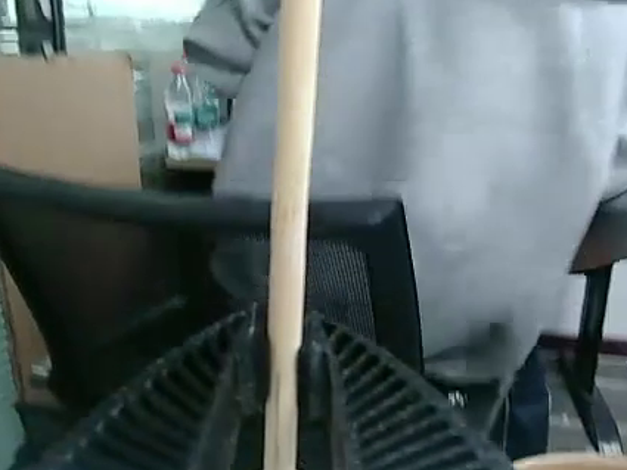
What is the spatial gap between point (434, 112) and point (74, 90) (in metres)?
0.956

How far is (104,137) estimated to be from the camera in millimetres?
1368

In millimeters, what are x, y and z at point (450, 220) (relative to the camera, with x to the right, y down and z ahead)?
(108, -12, 521)

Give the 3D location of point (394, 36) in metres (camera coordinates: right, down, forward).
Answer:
(0.065, -0.159, 0.530)

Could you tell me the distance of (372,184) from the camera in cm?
54.1

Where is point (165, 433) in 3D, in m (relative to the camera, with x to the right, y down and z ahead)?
(-0.021, 0.028, 0.095)

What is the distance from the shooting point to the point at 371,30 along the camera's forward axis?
53.4cm

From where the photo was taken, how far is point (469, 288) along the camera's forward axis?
539 millimetres

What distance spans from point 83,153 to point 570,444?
4.312ft

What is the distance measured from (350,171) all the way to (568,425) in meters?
1.433

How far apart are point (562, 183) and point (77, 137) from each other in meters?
1.025

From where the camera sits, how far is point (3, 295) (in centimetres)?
114.0

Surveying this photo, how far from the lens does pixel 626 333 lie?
2.135 m

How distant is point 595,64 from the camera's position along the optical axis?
508mm

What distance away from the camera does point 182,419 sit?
0.099m

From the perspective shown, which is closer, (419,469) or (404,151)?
(419,469)

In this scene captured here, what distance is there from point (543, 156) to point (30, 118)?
964mm

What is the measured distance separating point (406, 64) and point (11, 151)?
863 mm

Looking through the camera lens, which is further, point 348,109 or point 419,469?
point 348,109

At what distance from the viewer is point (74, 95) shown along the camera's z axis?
127.9cm

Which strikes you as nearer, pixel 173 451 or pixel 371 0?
pixel 173 451
